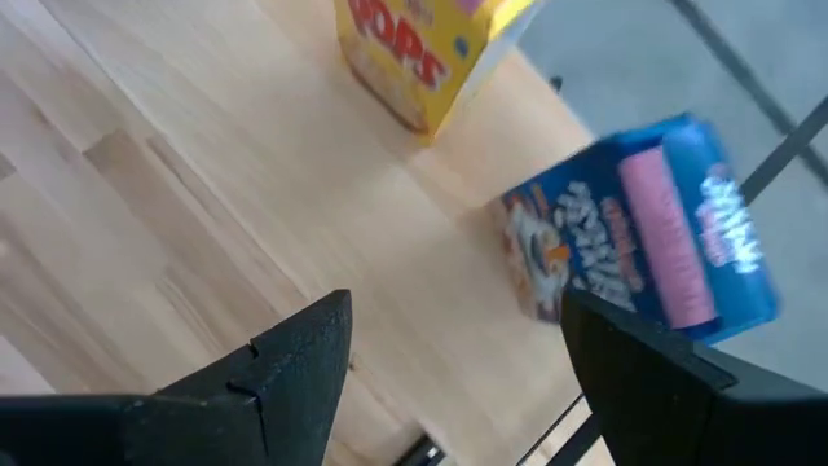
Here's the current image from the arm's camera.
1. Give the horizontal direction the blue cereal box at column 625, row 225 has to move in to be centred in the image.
left
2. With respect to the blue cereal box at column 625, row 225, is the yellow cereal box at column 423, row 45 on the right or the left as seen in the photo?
left
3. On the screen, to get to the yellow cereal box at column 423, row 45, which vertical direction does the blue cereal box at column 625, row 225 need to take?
up
